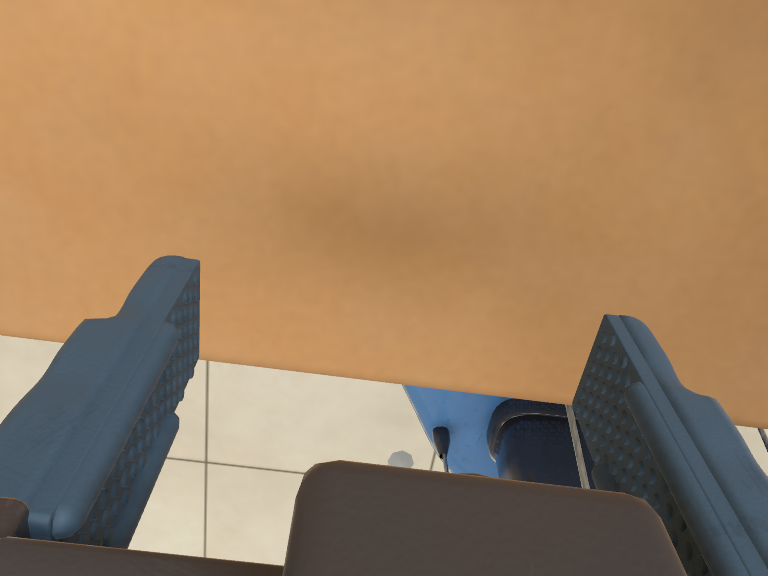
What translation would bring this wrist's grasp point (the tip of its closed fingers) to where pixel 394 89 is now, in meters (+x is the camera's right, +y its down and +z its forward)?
(0.000, -0.078, 0.060)

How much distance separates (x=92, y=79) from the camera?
0.22 m

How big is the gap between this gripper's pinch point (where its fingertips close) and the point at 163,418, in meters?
0.06

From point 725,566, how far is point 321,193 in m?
0.18

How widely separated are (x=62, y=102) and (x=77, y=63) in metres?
0.01

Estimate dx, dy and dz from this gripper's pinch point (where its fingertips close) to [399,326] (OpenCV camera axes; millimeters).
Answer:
(3, 4, 106)

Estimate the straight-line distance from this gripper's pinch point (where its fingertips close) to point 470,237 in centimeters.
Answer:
9.6

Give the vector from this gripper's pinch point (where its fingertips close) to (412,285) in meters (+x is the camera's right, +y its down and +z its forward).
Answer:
(0.008, -0.013, 0.096)

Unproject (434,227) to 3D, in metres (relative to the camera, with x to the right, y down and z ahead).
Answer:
(0.019, -0.023, 0.242)

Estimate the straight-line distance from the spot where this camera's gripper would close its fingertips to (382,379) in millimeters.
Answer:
123

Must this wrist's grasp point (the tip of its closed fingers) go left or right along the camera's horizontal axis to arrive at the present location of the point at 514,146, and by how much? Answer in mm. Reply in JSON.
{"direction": "right", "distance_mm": 42}

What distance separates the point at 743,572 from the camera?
9.2 centimetres

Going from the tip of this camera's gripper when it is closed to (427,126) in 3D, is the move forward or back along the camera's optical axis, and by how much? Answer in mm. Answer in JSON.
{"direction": "forward", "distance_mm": 66}

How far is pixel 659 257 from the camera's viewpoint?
0.25m

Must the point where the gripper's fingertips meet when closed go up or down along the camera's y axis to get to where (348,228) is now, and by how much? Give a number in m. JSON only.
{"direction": "up", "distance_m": 0.034}

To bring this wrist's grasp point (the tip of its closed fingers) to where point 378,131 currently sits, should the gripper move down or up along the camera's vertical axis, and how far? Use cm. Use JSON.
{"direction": "up", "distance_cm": 6.6}

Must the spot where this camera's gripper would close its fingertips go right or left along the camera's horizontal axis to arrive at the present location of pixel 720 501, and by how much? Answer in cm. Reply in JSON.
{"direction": "right", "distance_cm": 5.0}

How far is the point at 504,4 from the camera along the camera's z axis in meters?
0.20

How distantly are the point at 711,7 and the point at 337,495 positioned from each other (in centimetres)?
21.4

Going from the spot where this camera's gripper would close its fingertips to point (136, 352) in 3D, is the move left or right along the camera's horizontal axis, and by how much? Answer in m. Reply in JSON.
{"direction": "left", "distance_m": 0.047}
